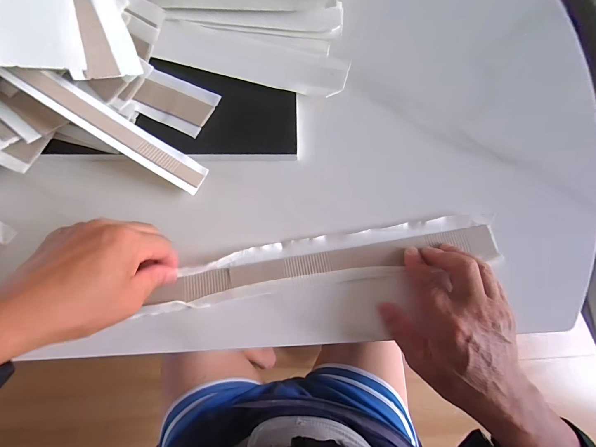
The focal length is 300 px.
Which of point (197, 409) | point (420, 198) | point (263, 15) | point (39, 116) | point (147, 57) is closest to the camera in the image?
point (39, 116)

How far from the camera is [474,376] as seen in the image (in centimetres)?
25.4

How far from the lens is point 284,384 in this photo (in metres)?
0.54

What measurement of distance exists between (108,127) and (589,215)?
21.45 inches

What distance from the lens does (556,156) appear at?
0.43m

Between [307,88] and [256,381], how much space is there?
50.9 centimetres

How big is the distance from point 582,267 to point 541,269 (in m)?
0.07

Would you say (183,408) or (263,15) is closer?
(263,15)

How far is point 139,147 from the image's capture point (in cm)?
32.3

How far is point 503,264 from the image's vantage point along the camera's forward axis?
1.602 feet

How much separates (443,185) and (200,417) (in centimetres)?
65.0

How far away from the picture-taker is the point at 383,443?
450mm

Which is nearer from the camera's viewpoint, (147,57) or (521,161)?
(147,57)

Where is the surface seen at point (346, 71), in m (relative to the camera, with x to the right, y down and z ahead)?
(0.060, -0.187, 0.371)

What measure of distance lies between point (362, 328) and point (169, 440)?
14.75 inches

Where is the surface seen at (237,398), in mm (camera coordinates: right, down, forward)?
(-100, 292, 503)

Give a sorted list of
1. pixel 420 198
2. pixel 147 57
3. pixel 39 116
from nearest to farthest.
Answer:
pixel 39 116 → pixel 147 57 → pixel 420 198

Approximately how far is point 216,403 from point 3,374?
0.32m

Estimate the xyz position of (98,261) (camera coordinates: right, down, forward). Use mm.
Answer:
(-145, 28, 221)

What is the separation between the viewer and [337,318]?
307 mm

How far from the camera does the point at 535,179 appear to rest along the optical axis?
0.46 m

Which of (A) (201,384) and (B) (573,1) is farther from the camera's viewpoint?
(B) (573,1)

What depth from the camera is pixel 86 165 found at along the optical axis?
32.8 centimetres
